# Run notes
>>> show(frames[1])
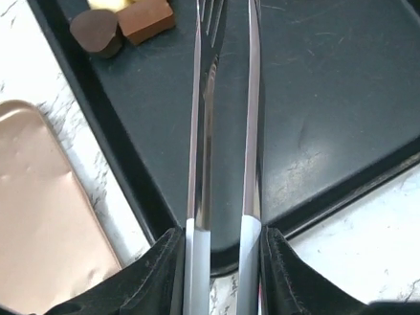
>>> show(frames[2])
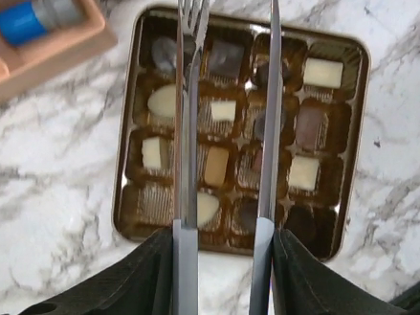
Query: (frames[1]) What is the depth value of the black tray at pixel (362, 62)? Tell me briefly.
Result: Around 250 millimeters.
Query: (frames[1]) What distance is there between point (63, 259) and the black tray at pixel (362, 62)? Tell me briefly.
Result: About 236 millimeters, straight-line.
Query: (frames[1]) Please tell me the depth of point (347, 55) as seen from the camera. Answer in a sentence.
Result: I'd say 253 millimeters.
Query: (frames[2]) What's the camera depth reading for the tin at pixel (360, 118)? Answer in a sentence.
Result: It's 289 millimeters away.
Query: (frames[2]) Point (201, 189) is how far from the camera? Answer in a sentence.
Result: The camera is 314 millimeters from point (201, 189).
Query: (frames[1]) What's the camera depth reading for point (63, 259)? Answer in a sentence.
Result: Its depth is about 243 millimeters.
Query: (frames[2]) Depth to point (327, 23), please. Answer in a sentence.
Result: It's roughly 347 millimeters from the lens.
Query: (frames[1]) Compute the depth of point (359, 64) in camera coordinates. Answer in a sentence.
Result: It's 250 millimeters away.
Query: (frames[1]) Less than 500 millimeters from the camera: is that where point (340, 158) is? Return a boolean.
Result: true
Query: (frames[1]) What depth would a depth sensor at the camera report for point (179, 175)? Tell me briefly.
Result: 249 millimeters.
